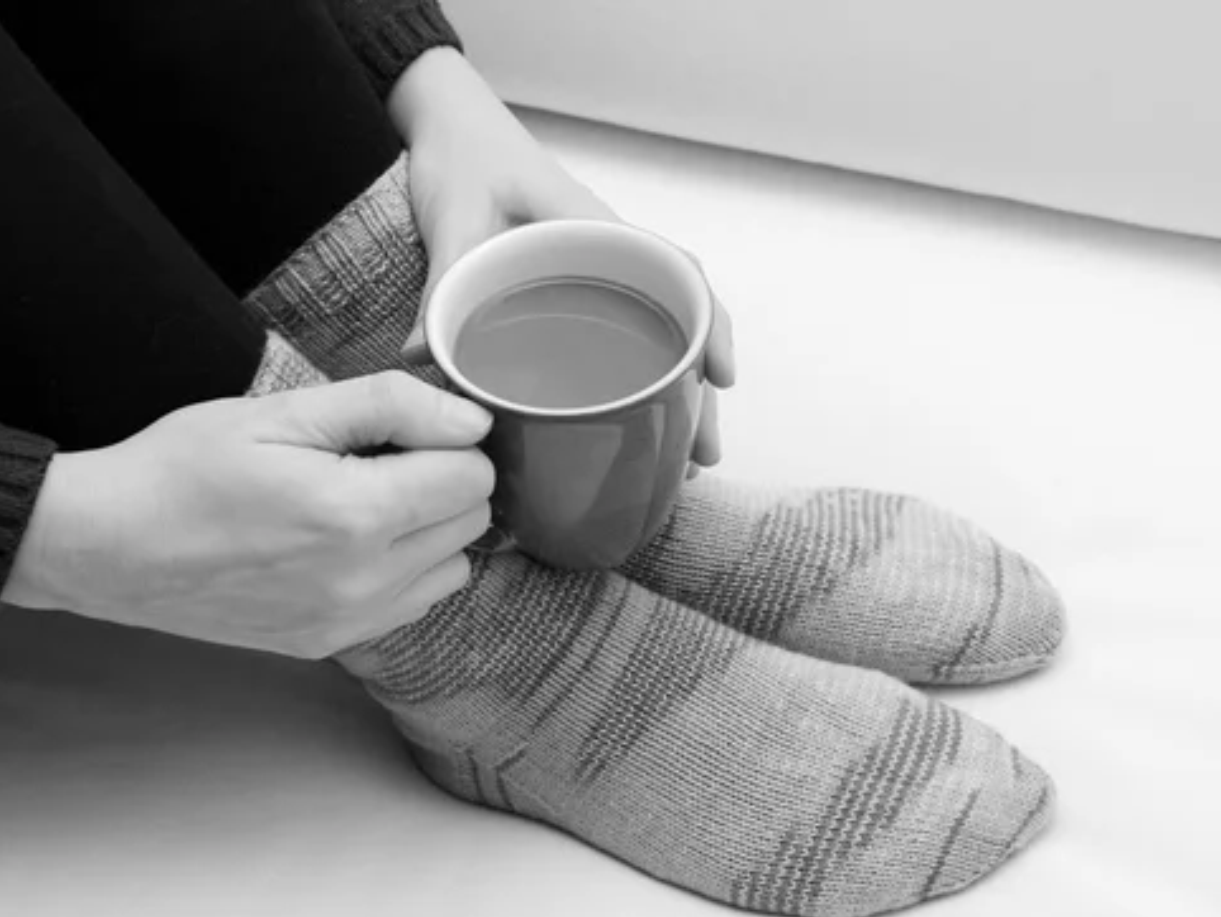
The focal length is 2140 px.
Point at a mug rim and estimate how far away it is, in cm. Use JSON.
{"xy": [581, 411], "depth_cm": 60.1}
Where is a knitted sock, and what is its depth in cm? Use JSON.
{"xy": [718, 533], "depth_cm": 80.0}
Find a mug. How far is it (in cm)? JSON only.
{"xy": [583, 447], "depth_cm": 61.8}
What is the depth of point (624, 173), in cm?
101.8
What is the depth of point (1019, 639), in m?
0.784
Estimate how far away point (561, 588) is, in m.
0.748
